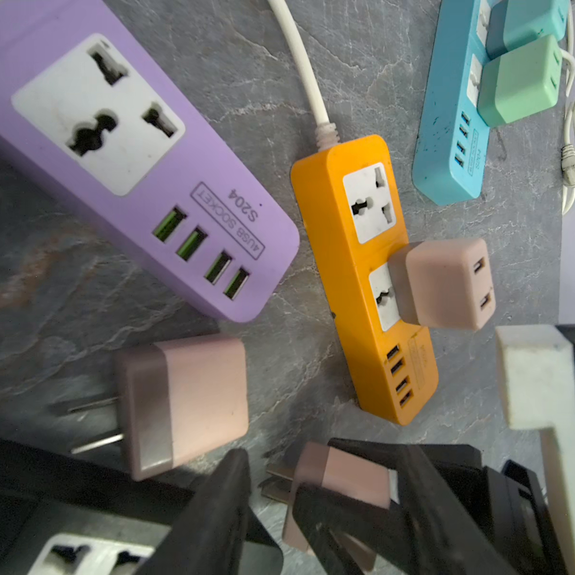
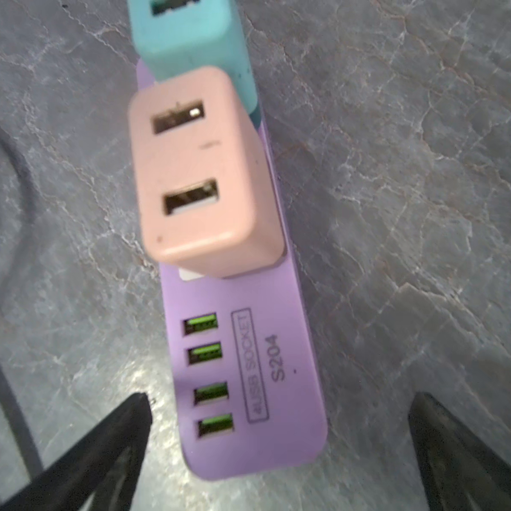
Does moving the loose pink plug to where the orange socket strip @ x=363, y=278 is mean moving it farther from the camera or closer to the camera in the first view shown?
farther
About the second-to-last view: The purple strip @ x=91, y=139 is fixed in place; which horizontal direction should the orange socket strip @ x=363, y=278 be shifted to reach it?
left
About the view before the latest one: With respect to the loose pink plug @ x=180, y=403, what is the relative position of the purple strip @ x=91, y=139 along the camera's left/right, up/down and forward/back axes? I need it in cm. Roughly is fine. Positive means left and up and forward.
[+2, +8, -2]
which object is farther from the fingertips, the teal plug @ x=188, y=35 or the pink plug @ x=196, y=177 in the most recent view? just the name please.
teal plug
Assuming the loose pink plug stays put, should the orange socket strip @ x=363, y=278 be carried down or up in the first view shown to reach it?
down
